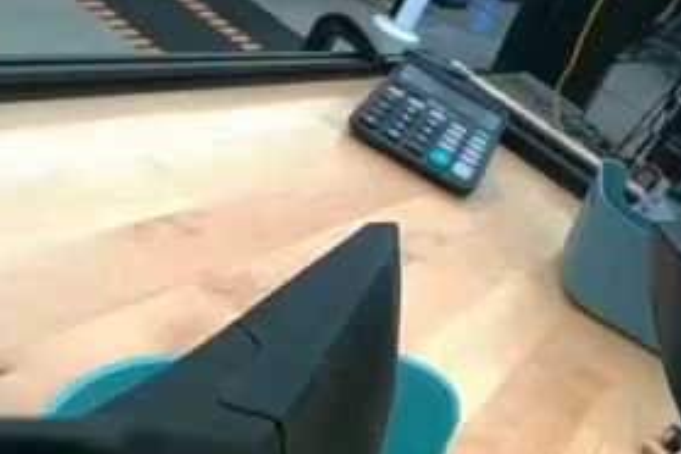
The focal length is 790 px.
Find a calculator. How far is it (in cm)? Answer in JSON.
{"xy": [428, 118], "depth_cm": 70.3}
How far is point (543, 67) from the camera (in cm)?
494.2
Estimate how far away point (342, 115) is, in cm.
68.1
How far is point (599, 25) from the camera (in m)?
4.753
